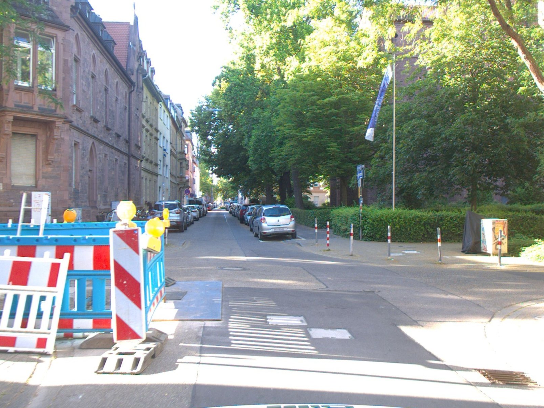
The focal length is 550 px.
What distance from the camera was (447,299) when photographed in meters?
9.03

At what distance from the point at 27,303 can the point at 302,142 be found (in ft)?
79.2

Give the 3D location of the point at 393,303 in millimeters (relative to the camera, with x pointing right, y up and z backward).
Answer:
(1894, -1476, -8534)

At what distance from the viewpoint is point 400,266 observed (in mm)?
14189

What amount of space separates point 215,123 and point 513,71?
41679mm

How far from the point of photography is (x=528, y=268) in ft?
47.9

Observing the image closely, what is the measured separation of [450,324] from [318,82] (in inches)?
1050

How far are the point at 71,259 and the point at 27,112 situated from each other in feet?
55.5

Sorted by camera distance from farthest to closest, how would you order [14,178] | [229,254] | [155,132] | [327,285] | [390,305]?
[155,132] → [14,178] → [229,254] → [327,285] → [390,305]

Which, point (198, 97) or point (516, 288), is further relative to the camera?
point (198, 97)

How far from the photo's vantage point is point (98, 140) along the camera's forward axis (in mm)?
29150

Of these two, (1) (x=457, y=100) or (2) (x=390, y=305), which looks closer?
(2) (x=390, y=305)

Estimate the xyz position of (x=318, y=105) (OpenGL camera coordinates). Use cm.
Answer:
(265, 533, -3117)

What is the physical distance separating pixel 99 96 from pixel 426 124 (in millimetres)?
17076

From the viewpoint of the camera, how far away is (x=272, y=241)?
23.3 meters

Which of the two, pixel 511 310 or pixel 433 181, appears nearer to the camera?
pixel 511 310

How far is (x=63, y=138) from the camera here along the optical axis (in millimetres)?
22885

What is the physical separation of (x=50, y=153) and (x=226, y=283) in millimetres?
15130

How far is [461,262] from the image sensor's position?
15554mm

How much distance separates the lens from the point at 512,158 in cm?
2386

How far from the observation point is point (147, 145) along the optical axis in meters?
49.2

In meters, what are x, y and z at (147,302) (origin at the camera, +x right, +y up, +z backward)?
(-1.31, -0.99, -5.81)

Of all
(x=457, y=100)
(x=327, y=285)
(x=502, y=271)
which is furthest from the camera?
(x=457, y=100)
